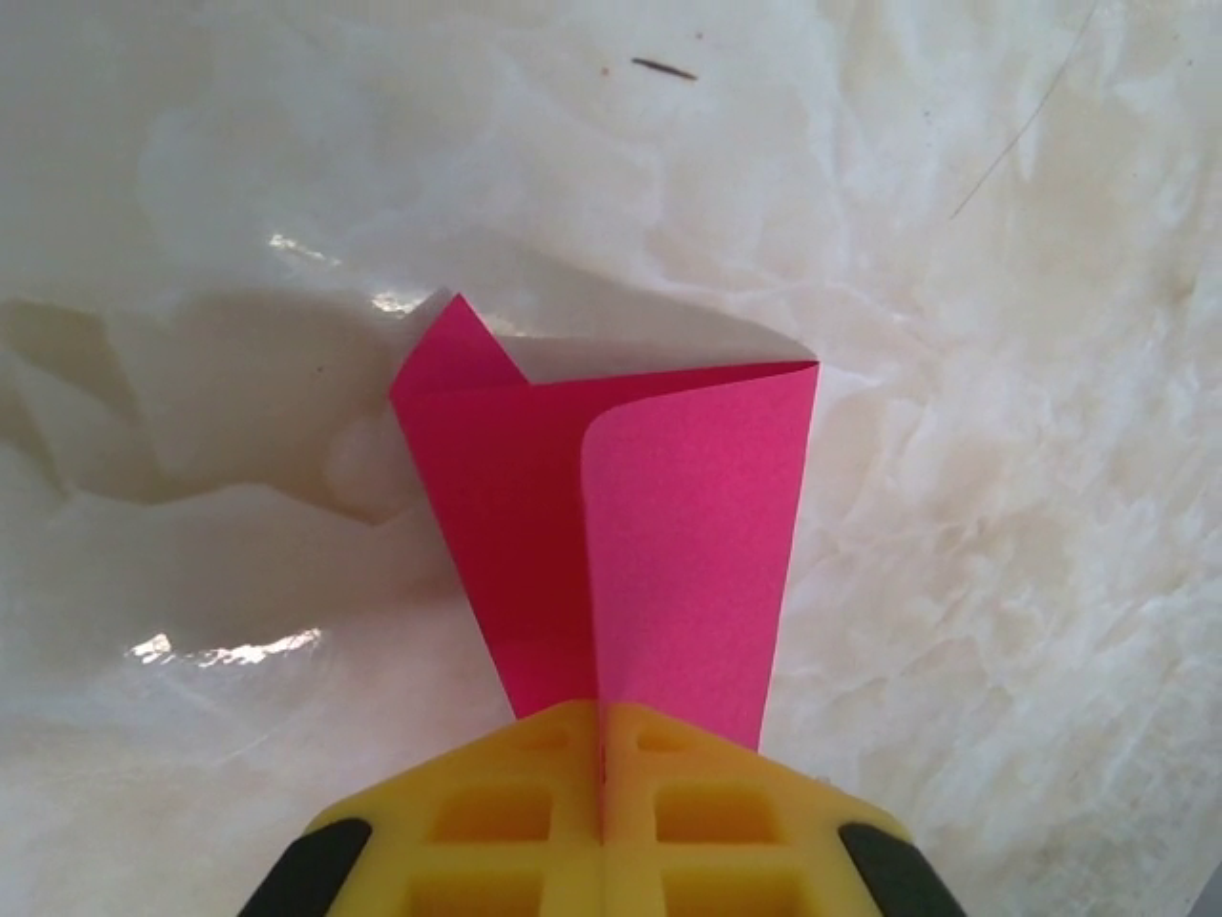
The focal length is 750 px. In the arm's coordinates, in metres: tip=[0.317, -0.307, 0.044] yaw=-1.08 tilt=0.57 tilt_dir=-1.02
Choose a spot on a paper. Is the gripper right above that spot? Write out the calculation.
Paper: at (617, 511)
Going straight down, the gripper lands at: (533, 656)
Offset right in the image ≈ 0.017 m
Offset up in the image ≈ 0.017 m
Image right, in the arm's axes = (cos(yaw), sin(yaw)) = (cos(-1.08), sin(-1.08)) = (0.471, -0.882)
Image up, in the arm's axes = (-sin(yaw), cos(yaw)) = (0.882, 0.471)
Move = offset right * image right + offset up * image up = 0.017 * (0.471, -0.882) + 0.017 * (0.882, 0.471) = (0.023, -0.007) m
New position = tip + move = (0.317, -0.307) + (0.023, -0.007) = (0.340, -0.314) m
Distance to move = sqrt(0.023^2 + (-0.007)^2) = 0.024 m
Lined up (within 0.02 m)? 0.024 >= 0.02, so no
